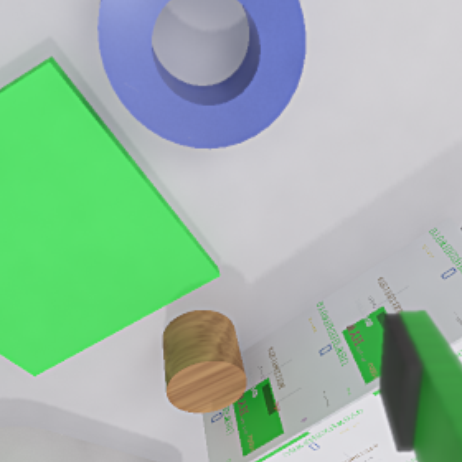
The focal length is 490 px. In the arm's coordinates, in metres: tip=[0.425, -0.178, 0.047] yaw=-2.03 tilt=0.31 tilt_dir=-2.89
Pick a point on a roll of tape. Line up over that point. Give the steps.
Roll of tape: at (212, 104)
Where the gripper would land: (131, 99)
Error right in the image ≈ 0.026 m
Error up in the image ≈ 0.003 m
Image right, in the arm's axes = (cos(yaw), sin(yaw)) = (cos(-2.03), sin(-2.03)) = (-0.443, -0.896)
Image up, in the arm's axes = (-sin(yaw), cos(yaw)) = (0.896, -0.443)
Move = error right * image right + error up * image up = 0.026 * (-0.443, -0.896) + 0.003 * (0.896, -0.443) = (-0.009, -0.025) m
Target = tip + move = (0.425, -0.178) + (-0.009, -0.025) = (0.416, -0.203) m
Length of the move = sqrt((-0.009)^2 + (-0.025)^2) = 0.027 m
Already lined up (within 0.02 m)? 0.027 >= 0.02, so no
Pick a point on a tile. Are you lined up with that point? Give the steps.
Tile: at (30, 225)
Where the gripper would land: (131, 99)
Error right in the image ≈ -0.046 m
Error up in the image ≈ -0.038 m
Image right, in the arm's axes = (cos(yaw), sin(yaw)) = (cos(-2.03), sin(-2.03)) = (-0.443, -0.896)
Image up, in the arm's axes = (-sin(yaw), cos(yaw)) = (0.896, -0.443)
Move = error right * image right + error up * image up = -0.046 * (-0.443, -0.896) + (-0.038) * (0.896, -0.443) = (-0.014, 0.058) m
Target = tip + move = (0.425, -0.178) + (-0.014, 0.058) = (0.411, -0.120) m
Length of the move = sqrt((-0.014)^2 + 0.058^2) = 0.060 m
Lined up (within 0.02 m)? 0.060 >= 0.02, so no
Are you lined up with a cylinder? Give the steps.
Cylinder: at (202, 362)
Where the gripper would land: (131, 99)
Error right in the image ≈ 0.006 m
Error up in the image ≈ -0.101 m
Image right, in the arm's axes = (cos(yaw), sin(yaw)) = (cos(-2.03), sin(-2.03)) = (-0.443, -0.896)
Image up, in the arm's axes = (-sin(yaw), cos(yaw)) = (0.896, -0.443)
Move = error right * image right + error up * image up = 0.006 * (-0.443, -0.896) + (-0.101) * (0.896, -0.443) = (-0.093, 0.039) m
Target = tip + move = (0.425, -0.178) + (-0.093, 0.039) = (0.332, -0.139) m
Length of the move = sqrt((-0.093)^2 + 0.039^2) = 0.101 m
Lined up (within 0.02 m)? 0.101 >= 0.02, so no
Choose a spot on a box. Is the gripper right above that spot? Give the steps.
Box: at (330, 405)
Where the gripper would land: (131, 99)
Error right in the image ≈ 0.057 m
Error up in the image ≈ -0.117 m
Image right, in the arm's axes = (cos(yaw), sin(yaw)) = (cos(-2.03), sin(-2.03)) = (-0.443, -0.896)
Image up, in the arm's axes = (-sin(yaw), cos(yaw)) = (0.896, -0.443)
Move = error right * image right + error up * image up = 0.057 * (-0.443, -0.896) + (-0.117) * (0.896, -0.443) = (-0.130, 0.001) m
Target = tip + move = (0.425, -0.178) + (-0.130, 0.001) = (0.295, -0.177) m
Length of the move = sqrt((-0.130)^2 + 0.001^2) = 0.130 m
Lined up (within 0.02 m)? 0.130 >= 0.02, so no
